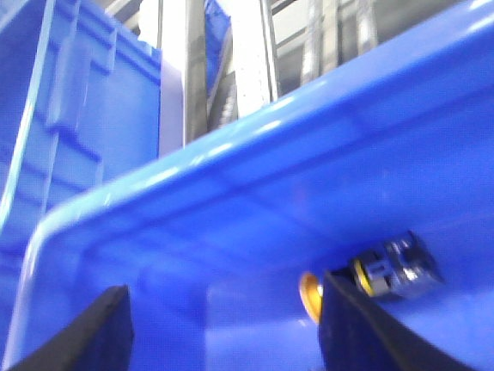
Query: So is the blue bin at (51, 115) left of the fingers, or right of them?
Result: In the photo, the blue bin at (51, 115) is found to the left of the gripper.
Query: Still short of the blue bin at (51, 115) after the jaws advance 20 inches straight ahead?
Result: No.
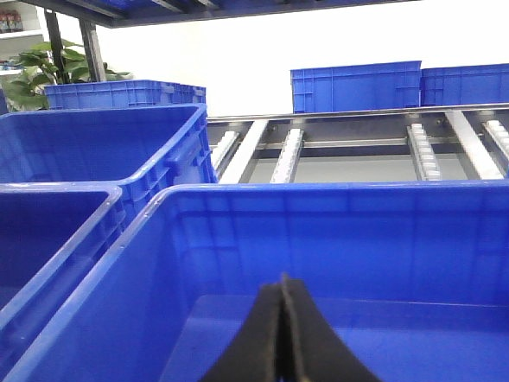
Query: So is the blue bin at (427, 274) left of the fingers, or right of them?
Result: In the photo, the blue bin at (427, 274) is found to the right of the gripper.
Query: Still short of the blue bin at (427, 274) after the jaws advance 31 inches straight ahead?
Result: No.
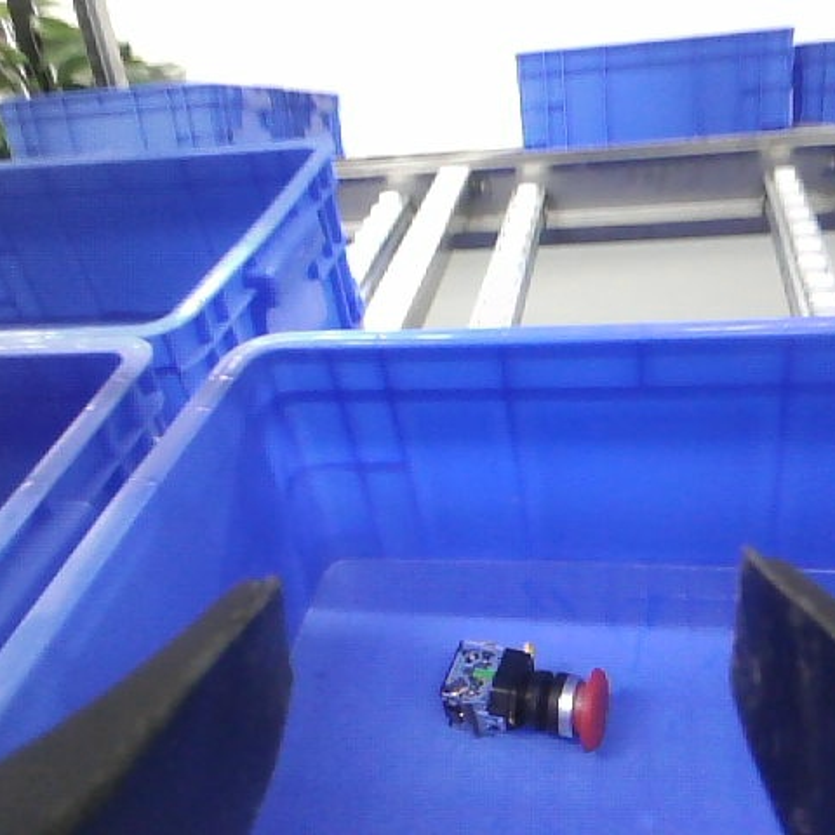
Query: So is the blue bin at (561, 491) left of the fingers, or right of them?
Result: In the photo, the blue bin at (561, 491) is found to the right of the gripper.
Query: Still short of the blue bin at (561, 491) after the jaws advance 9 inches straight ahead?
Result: Yes.
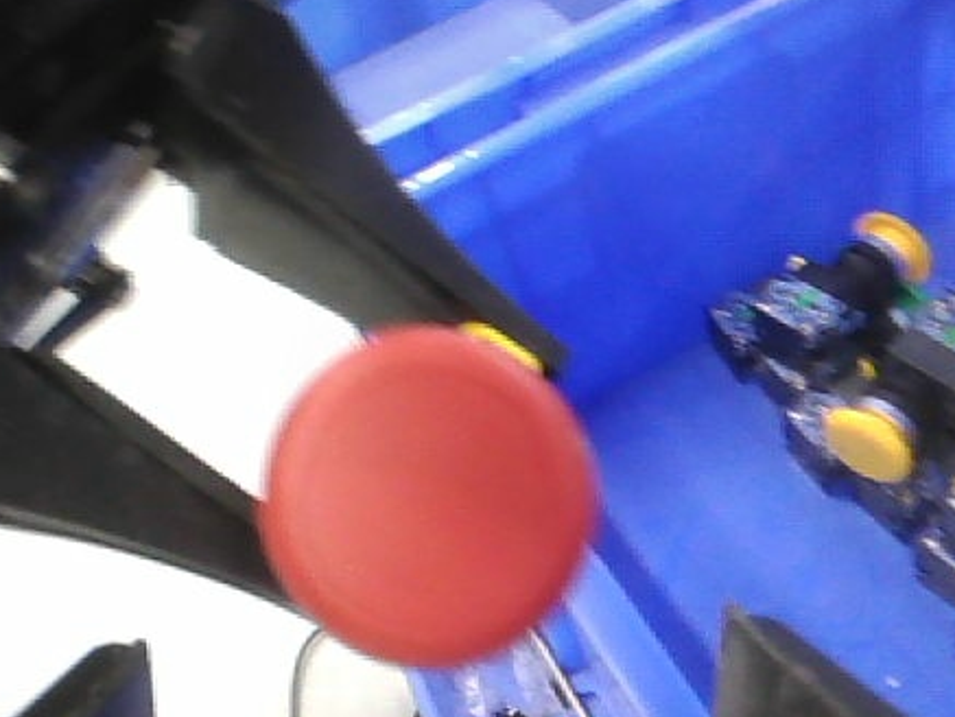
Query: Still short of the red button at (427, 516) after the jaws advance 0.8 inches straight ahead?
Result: No.
